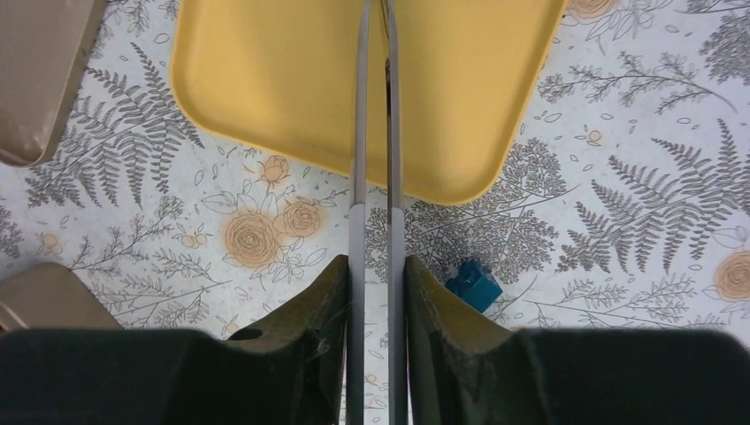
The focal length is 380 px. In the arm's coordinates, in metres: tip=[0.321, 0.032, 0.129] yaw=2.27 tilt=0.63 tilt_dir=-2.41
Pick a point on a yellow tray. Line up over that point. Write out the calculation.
Yellow tray: pixel (264, 66)
Where the gripper would land: (382, 199)
Error right in the picture ~ -0.076 m
Error up in the picture ~ 0.089 m
Picture right, in the arm's axes = (cos(yaw), sin(yaw)) = (cos(2.27), sin(2.27)) = (-0.644, 0.765)
Picture up, in the arm's axes = (-sin(yaw), cos(yaw)) = (-0.765, -0.644)
Move = error right * picture right + error up * picture up = -0.076 * (-0.644, 0.765) + 0.089 * (-0.765, -0.644) = (-0.019, -0.115) m
New position = tip + move = (0.321, 0.032) + (-0.019, -0.115) = (0.302, -0.083) m
Distance to move = sqrt((-0.019)**2 + (-0.115)**2) = 0.117 m
Lined up already (within 0.02 m)? 0.117 >= 0.02, so no
